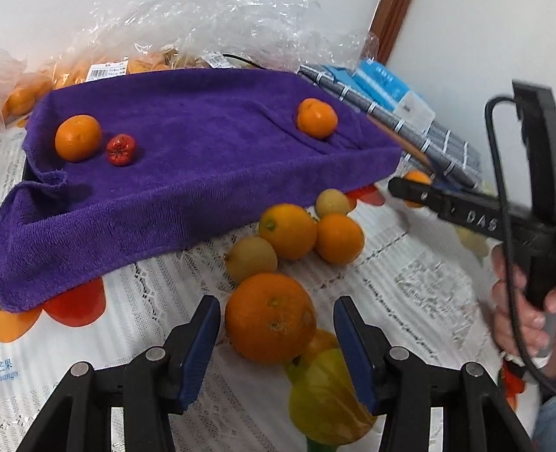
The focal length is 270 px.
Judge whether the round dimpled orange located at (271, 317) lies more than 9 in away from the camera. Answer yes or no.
no

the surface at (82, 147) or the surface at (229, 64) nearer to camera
the surface at (82, 147)

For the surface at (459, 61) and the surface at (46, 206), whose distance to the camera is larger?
the surface at (459, 61)

